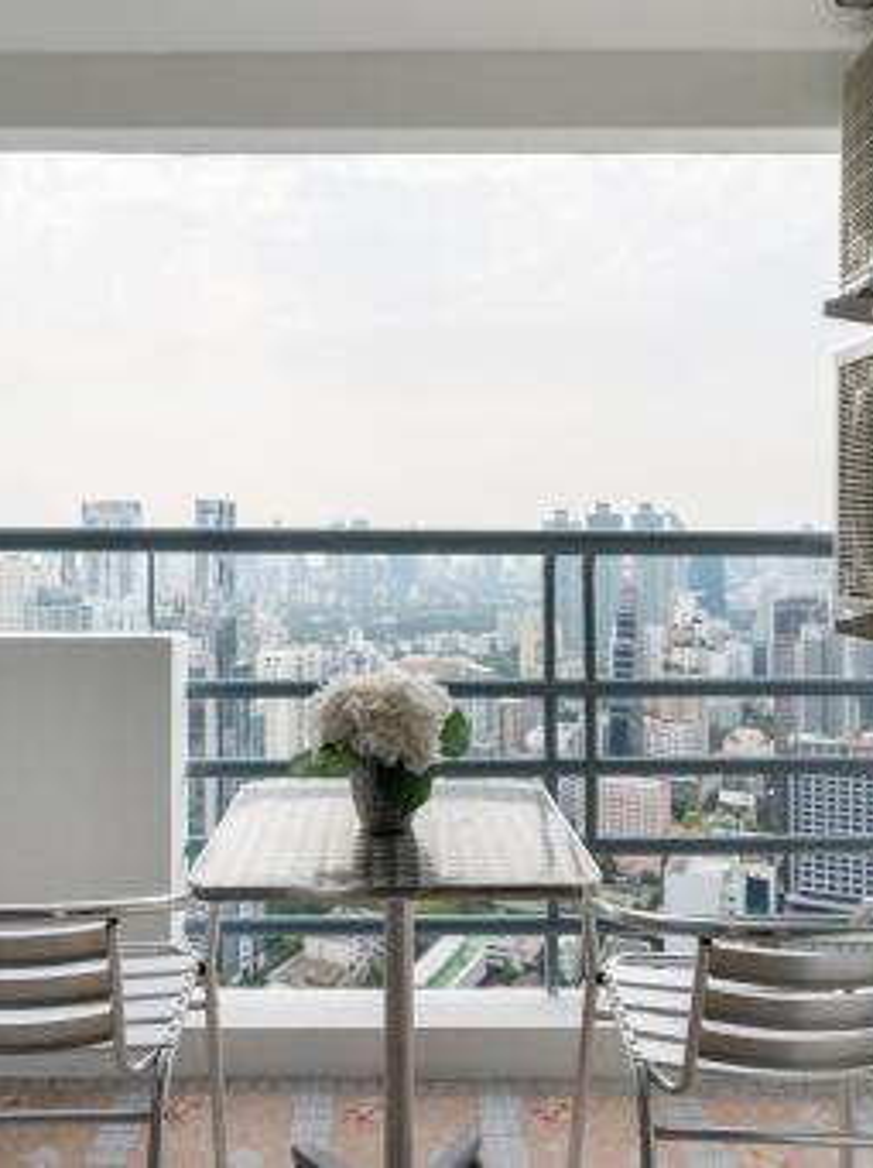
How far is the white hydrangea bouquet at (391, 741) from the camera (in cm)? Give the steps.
Endpoints: (459, 707), (363, 832)
Actual size ≈ 27.7 cm
Size in the image = √((459 − 363)² + (832 − 707)²) = 158 px
Focal length ≈ 1140 px
Depth = focal length × actual size / size in the image = 1140 × 27.7 / 158 = 199.9 cm
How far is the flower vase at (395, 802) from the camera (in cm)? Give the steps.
Endpoints: (348, 778), (433, 778)
Actual size ≈ 15.2 cm
Size in the image = 433 − 348 = 85 px
Depth = focal length × actual size / size in the image = 1140 × 15.2 / 85 = 203.9 cm
